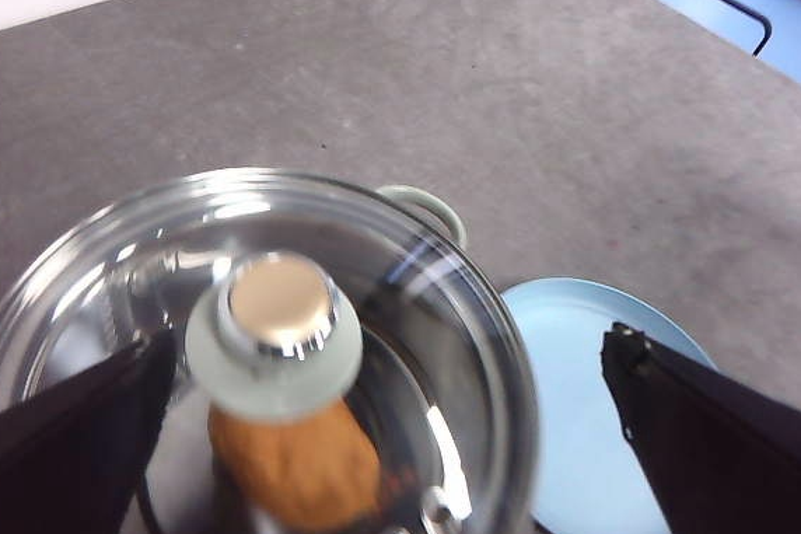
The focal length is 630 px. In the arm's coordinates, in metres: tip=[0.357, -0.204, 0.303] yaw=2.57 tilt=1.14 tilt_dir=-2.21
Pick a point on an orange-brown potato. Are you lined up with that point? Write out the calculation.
Orange-brown potato: pixel (305, 461)
Spot straight below the gripper: below the image
Error right in the image ≈ -0.013 m
Error up in the image ≈ 0.052 m
Image right, in the arm's axes = (cos(yaw), sin(yaw)) = (cos(2.57), sin(2.57)) = (-0.841, 0.541)
Image up, in the arm's axes = (-sin(yaw), cos(yaw)) = (-0.541, -0.841)
Move = error right × image right + error up × image up = -0.013 × (-0.841, 0.541) + 0.052 × (-0.541, -0.841) = (-0.017, -0.051) m
New position = tip + move = (0.357, -0.204) + (-0.017, -0.051) = (0.340, -0.255) m
Distance to move = √((-0.017)² + (-0.051)²) = 0.054 m
Lined up (within 0.02 m)? 0.054 ≥ 0.02, so no
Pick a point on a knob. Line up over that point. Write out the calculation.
Knob: pixel (273, 330)
Spot straight below the gripper: below the image
Error right in the image ≈ -0.032 m
Error up in the image ≈ 0.064 m
Image right, in the arm's axes = (cos(yaw), sin(yaw)) = (cos(2.57), sin(2.57)) = (-0.841, 0.541)
Image up, in the arm's axes = (-sin(yaw), cos(yaw)) = (-0.541, -0.841)
Move = error right × image right + error up × image up = -0.032 × (-0.841, 0.541) + 0.064 × (-0.541, -0.841) = (-0.008, -0.071) m
New position = tip + move = (0.357, -0.204) + (-0.008, -0.071) = (0.349, -0.275) m
Distance to move = √((-0.008)² + (-0.071)²) = 0.071 m
Lined up already (within 0.02 m)? 0.071 ≥ 0.02, so no
